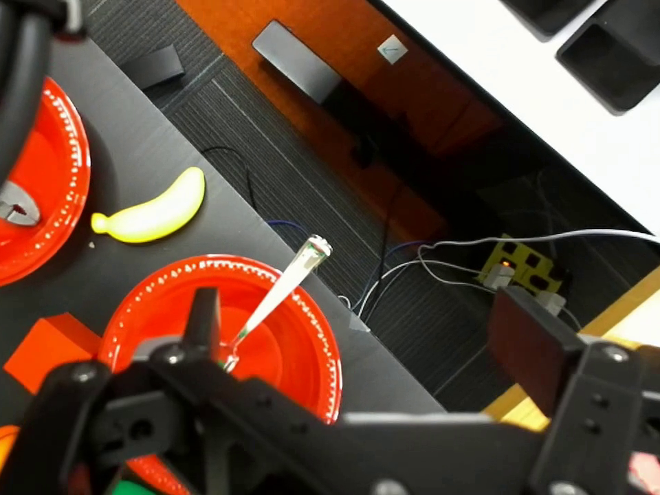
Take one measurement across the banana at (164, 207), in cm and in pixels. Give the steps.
True span ~ 8.5 cm
Edges: (109, 234), (205, 188)
Span in the image = sqrt((205 - 109)**2 + (234 - 188)**2) = 106 px
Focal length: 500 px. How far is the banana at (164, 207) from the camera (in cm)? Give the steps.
Depth = focal length * true span / span in the image = 500 * 8.5 / 106 = 40.1 cm
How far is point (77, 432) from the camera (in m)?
0.09
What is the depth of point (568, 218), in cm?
120.7
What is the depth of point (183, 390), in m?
0.10
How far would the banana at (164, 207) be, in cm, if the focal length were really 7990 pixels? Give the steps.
Depth = focal length * true span / span in the image = 7990 * 8.5 / 106 = 640.7 cm
